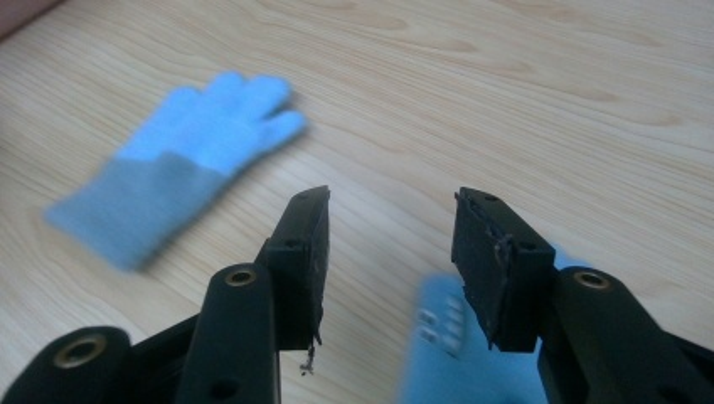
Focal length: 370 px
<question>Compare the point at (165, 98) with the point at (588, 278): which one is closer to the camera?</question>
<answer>The point at (588, 278).</answer>
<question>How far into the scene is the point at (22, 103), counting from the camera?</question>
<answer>22.9 cm.</answer>
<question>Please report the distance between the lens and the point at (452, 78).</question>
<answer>22.0 cm.</answer>
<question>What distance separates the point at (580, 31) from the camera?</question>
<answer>23.5 cm.</answer>
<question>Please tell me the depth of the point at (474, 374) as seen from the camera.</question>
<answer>13.5 cm.</answer>
